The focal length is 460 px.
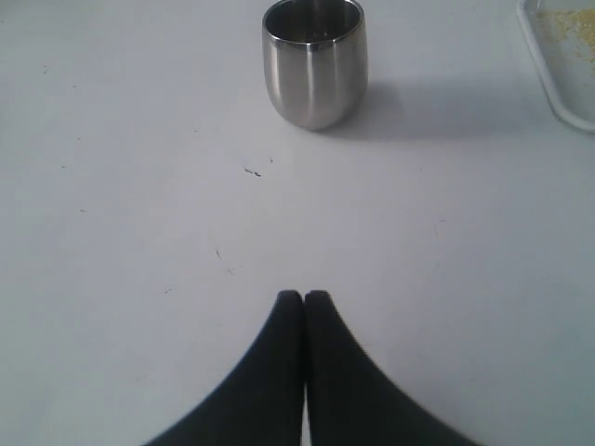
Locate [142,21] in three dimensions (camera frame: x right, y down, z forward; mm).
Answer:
(-166, -195, 499)

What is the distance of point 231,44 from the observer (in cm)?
44.9

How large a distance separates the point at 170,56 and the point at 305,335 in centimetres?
40.8

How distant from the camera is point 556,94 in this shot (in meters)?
0.327

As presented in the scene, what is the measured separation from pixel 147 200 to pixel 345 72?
0.158 metres

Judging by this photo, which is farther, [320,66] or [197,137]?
[197,137]

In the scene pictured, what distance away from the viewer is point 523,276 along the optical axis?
24.6 cm

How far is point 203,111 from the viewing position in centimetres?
37.6

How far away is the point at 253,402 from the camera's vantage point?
0.228 ft

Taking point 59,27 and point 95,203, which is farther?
point 59,27

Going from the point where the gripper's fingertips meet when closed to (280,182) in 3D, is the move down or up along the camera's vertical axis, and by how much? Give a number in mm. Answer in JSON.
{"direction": "up", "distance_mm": 45}

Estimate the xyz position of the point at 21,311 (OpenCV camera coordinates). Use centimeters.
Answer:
(-15.3, 6.1, 25.8)

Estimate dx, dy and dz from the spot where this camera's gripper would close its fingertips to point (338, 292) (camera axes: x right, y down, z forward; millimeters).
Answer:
(22, 17, 129)

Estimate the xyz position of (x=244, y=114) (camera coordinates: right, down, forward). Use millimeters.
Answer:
(-42, -71, 370)

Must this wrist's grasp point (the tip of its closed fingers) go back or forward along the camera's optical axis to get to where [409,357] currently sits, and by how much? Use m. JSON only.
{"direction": "forward", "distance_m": 0.101}

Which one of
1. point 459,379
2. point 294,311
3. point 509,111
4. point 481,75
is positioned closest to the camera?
point 294,311

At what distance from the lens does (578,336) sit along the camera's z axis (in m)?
0.221

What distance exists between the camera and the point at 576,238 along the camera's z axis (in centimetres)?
26.0

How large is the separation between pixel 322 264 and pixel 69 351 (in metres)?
0.141

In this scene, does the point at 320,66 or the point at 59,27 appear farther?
the point at 59,27

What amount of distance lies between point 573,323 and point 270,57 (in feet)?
0.754

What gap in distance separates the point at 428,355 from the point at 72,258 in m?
0.213

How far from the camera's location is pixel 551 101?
33.0 centimetres

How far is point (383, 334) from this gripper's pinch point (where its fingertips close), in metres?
0.123

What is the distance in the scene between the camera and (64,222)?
30.3cm

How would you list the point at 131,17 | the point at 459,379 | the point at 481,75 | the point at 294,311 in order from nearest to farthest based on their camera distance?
the point at 294,311 → the point at 459,379 → the point at 481,75 → the point at 131,17

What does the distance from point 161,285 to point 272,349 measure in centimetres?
19.1
